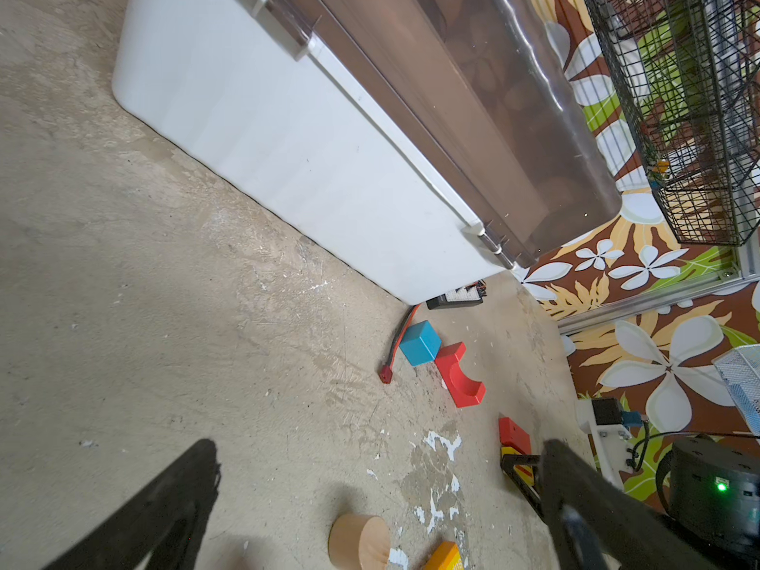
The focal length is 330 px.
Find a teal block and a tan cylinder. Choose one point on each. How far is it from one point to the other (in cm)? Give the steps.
Teal block: pixel (421, 343), depth ≈ 33.2 cm
Tan cylinder: pixel (359, 536), depth ≈ 20.3 cm
Offset in the image plane ≈ 10.3 cm
Depth offset = 33.2 - 20.3 = 12.9 cm
Straight-line distance = √(offset in the image plane² + depth offset²) = √(10.3² + 12.9²) = 16.5 cm
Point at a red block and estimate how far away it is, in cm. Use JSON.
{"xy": [466, 390], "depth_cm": 37.8}
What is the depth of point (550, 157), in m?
0.218
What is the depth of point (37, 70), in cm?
19.0
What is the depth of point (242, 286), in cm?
23.7
